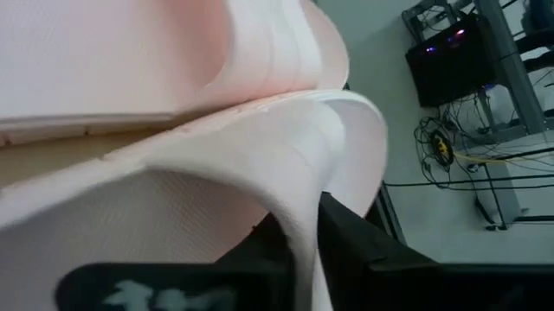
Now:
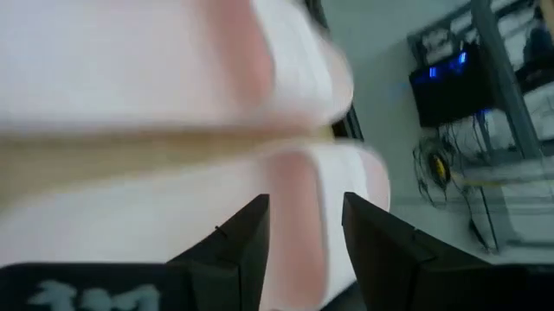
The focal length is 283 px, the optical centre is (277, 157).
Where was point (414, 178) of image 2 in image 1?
[416, 159]
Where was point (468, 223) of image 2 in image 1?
[473, 201]
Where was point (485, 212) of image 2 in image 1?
[490, 189]
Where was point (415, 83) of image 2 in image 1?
[412, 62]
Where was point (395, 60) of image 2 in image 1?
[390, 39]
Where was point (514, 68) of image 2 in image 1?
[514, 38]
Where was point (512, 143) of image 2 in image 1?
[515, 117]
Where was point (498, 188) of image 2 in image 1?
[502, 164]
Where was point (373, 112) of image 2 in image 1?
[371, 94]
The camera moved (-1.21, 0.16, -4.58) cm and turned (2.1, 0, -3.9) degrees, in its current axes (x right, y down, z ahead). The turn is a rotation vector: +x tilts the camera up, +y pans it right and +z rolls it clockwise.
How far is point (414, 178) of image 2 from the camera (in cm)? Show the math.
Match in image 1: (416, 159)
Lens distortion: small
Without the rotation = (416, 159) rotated by (-2.1, 0, 3.9) degrees = (415, 179)
Parallax in x = 415 - 414 = 1 px, too small to triangulate
Depth by eye ≈ 192.6 cm
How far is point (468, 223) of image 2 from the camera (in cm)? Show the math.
Match in image 1: (473, 201)
Lens distortion: small
Without the rotation = (473, 201) rotated by (-2.1, 0, 3.9) degrees = (471, 225)
Parallax in x = 471 - 468 = 3 px, too small to triangulate
Depth by eye ≈ 220.6 cm
